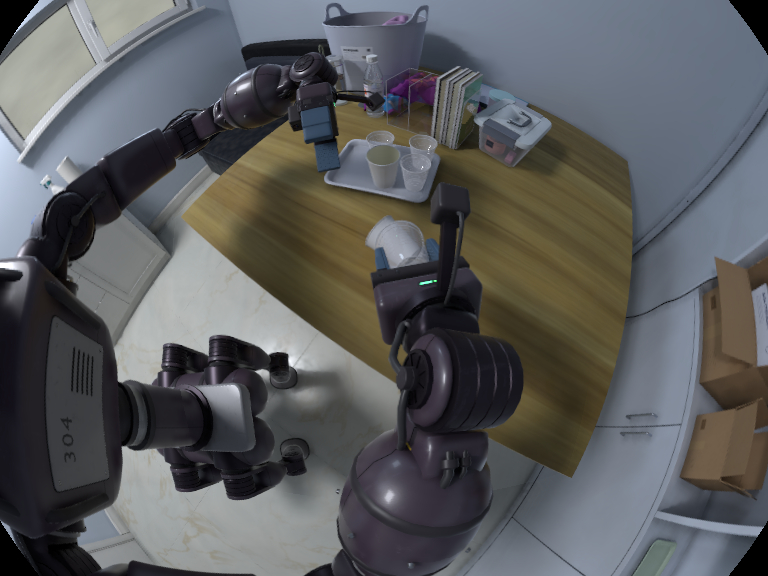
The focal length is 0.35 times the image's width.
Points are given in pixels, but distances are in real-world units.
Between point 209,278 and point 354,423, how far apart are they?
3.879 ft

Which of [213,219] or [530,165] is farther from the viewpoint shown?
[530,165]

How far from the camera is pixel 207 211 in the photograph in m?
0.64

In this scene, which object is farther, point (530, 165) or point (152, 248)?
point (152, 248)

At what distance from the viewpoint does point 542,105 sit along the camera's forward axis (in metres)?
0.83

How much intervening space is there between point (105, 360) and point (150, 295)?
1.65 m

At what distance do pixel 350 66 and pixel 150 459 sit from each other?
223.2 cm

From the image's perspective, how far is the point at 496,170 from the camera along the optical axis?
0.66 m

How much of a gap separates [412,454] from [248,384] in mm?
650

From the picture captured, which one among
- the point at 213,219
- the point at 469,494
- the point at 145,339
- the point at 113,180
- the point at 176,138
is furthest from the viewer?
the point at 145,339

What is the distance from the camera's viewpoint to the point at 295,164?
2.269ft

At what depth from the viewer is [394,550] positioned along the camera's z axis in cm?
12.4

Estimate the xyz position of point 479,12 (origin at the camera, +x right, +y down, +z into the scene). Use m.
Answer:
(0.373, -1.076, 0.613)

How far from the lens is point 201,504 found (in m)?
0.88

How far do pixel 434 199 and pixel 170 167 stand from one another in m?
0.53

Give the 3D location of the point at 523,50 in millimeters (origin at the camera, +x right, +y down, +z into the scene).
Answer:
(546, -930, 666)

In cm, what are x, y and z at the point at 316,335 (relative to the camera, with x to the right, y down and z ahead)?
(-32.5, 22.9, 126.3)

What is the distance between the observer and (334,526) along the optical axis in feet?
2.91

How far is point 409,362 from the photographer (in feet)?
0.58

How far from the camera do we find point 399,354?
0.48 meters

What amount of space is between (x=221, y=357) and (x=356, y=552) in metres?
0.71

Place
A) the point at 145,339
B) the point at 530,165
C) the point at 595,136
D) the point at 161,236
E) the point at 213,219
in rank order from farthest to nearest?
the point at 161,236 > the point at 145,339 > the point at 595,136 > the point at 530,165 > the point at 213,219

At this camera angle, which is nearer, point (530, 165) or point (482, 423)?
point (482, 423)
